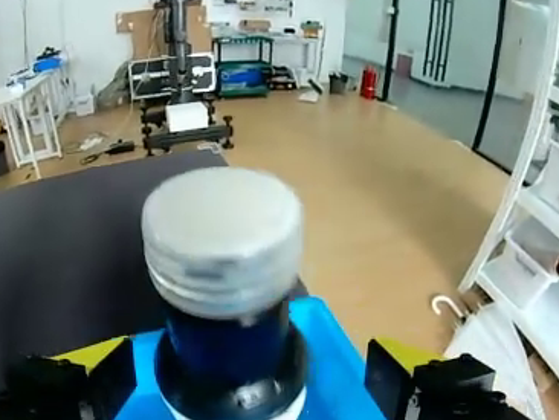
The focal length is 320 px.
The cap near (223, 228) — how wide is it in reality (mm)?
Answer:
35
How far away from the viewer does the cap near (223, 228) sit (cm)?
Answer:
6.8
